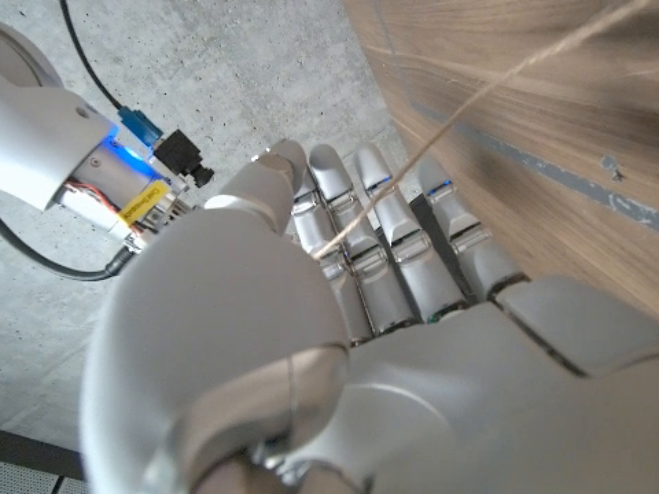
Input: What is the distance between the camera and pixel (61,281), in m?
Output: 0.892
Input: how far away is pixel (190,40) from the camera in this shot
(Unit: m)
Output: 0.679
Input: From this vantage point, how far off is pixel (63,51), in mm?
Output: 659
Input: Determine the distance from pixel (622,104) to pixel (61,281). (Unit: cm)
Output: 115.4
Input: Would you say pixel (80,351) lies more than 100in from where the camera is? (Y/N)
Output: N
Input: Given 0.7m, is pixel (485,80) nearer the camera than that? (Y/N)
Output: Y
